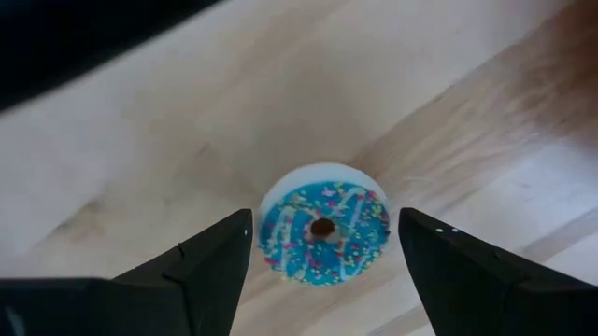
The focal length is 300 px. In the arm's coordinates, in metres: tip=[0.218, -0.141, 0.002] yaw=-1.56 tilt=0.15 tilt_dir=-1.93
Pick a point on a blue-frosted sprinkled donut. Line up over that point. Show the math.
Blue-frosted sprinkled donut: at (319, 261)
Where the gripper would land: (329, 224)
Gap right in the image ~ -0.004 m
Gap up in the image ~ -0.014 m
Image right, in the arm's axes = (cos(yaw), sin(yaw)) = (cos(-1.56), sin(-1.56)) = (0.011, -1.000)
Image up, in the arm's axes = (-sin(yaw), cos(yaw)) = (1.000, 0.011)
Move = gap right * image right + gap up * image up = -0.004 * (0.011, -1.000) + (-0.014) * (1.000, 0.011) = (-0.014, 0.004) m
Goal = tip + move = (0.218, -0.141) + (-0.014, 0.004) = (0.204, -0.137) m
Length of the move = sqrt((-0.014)**2 + 0.004**2) = 0.015 m
Already lined up (within 0.02 m)? 0.015 < 0.02, so yes
